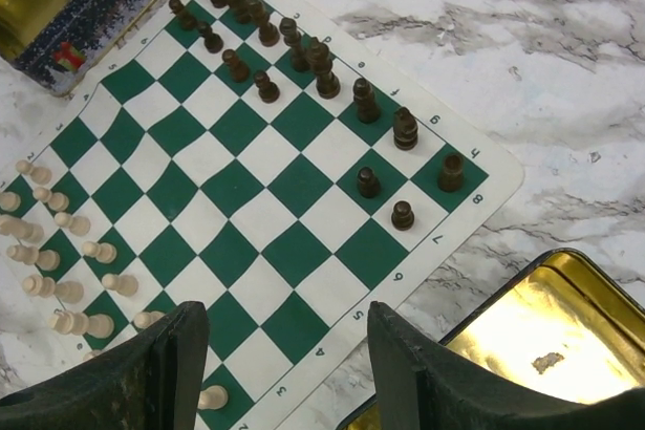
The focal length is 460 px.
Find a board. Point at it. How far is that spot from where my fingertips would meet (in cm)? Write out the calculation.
Where the fingertips would meet: at (285, 312), depth ≈ 14.9 cm
Board: at (205, 173), depth ≈ 35.9 cm
Forward = object depth − fingertip depth = 35.9 − 14.9 = 21.0 cm
Right of the fingertips ≈ -7.0 cm
Down from the fingertips ≈ -8.2 cm
Straight-line distance = √(forward² + right² + down²) = √(21.0² + (-7.0)² + (-8.2)²) = 23.6 cm
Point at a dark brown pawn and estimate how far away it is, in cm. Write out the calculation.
Location: (270, 93)
Edges: (258, 70), (273, 100)
Apparent size = √((273 − 258)² + (100 − 70)²) = 34 px
True size ≈ 2.5 cm
Depth = focal length × true size / apparent size = 460 × 2.5 / 34 = 33.8 cm
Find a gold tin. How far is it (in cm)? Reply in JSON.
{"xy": [559, 332], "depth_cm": 27.1}
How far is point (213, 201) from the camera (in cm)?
35.2
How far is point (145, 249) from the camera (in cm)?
35.8
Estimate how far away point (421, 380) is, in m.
0.08
